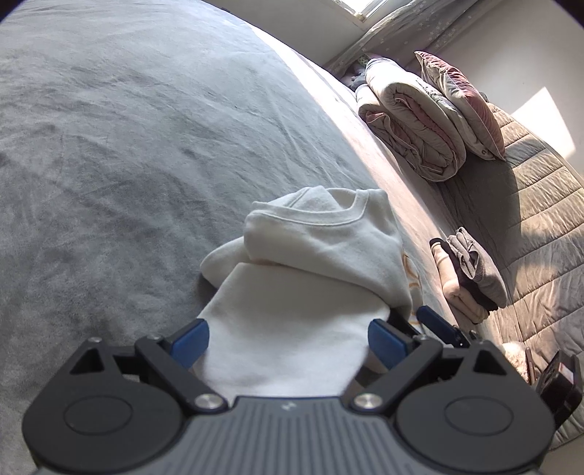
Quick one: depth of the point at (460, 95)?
approximately 30.6 inches
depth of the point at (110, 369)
approximately 2.6 inches
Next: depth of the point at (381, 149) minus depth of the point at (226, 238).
approximately 23.1 inches
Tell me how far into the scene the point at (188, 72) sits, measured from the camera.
approximately 14.0 inches
